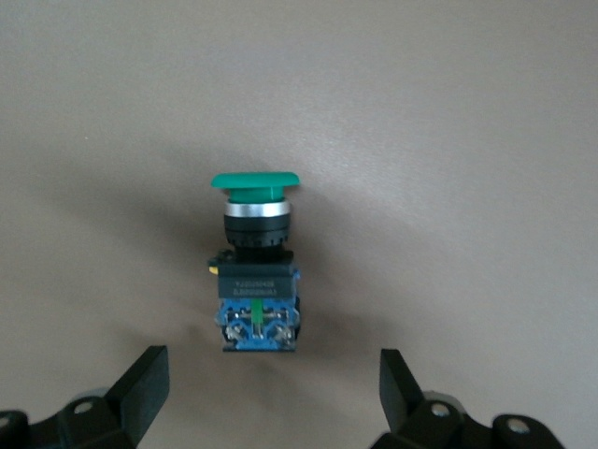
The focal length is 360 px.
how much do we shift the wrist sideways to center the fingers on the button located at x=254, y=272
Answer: Should be 0.9 centimeters to the left.
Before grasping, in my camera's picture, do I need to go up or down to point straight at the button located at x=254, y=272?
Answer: Up, in the image.
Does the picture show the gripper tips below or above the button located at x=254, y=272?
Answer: In the picture, the gripper tips are below the button located at x=254, y=272.
